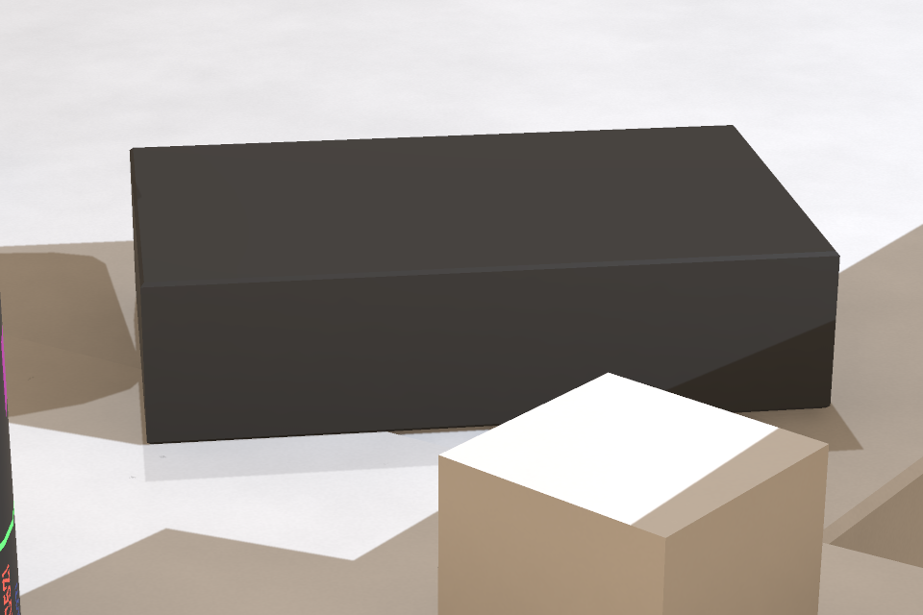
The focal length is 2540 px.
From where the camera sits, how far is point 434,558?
1.559ft

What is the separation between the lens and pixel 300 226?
21.27 inches

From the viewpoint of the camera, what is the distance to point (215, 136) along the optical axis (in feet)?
2.362

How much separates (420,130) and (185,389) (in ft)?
0.736

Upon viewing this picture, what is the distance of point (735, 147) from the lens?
0.593 m

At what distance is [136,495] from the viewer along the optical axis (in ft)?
1.639

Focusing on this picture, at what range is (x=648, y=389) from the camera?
43.6cm

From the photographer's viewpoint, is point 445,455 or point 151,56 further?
point 151,56

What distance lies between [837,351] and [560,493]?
0.192 meters

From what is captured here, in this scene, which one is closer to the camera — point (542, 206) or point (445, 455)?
point (445, 455)

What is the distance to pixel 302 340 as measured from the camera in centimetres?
51.7

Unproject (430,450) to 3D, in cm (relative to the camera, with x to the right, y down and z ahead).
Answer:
(-0.6, 2.9, 52.0)

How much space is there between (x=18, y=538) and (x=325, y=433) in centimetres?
7.4

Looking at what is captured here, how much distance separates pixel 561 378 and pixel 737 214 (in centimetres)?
5.6

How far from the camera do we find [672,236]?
21.09 inches

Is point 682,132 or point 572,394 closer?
point 572,394

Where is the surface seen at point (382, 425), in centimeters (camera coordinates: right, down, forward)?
(-1.6, 2.4, 52.7)

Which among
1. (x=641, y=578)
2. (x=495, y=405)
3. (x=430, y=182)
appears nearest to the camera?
(x=641, y=578)

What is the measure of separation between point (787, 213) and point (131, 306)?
15.7cm

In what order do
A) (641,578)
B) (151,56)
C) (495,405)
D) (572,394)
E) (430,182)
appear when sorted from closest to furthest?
(641,578) < (572,394) < (495,405) < (430,182) < (151,56)

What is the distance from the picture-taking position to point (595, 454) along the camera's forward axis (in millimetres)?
411

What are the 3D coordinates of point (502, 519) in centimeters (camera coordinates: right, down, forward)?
(0.7, 3.4, 40.5)

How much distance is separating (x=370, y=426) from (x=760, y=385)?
0.272ft
